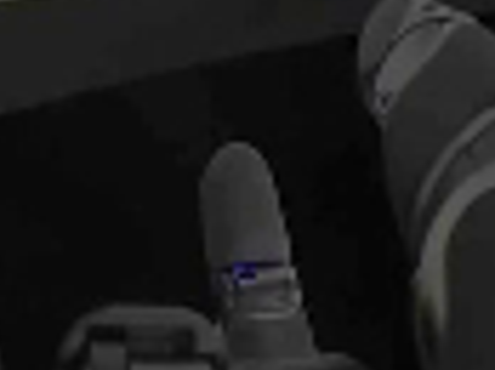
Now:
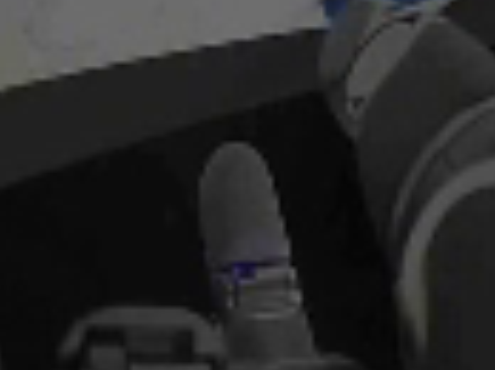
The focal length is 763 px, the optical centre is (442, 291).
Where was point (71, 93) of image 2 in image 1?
[42, 18]
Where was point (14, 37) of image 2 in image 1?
out of view
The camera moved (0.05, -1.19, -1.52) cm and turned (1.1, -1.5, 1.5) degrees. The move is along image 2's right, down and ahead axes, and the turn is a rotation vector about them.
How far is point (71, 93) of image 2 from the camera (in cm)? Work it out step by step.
Match in image 1: (42, 18)
Lens distortion: too large to triangulate
Estimated depth ≈ 29.7 cm
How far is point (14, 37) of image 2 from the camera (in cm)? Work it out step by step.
Match in image 1: out of view, so can't triangulate
Estimated depth ≈ 21.9 cm
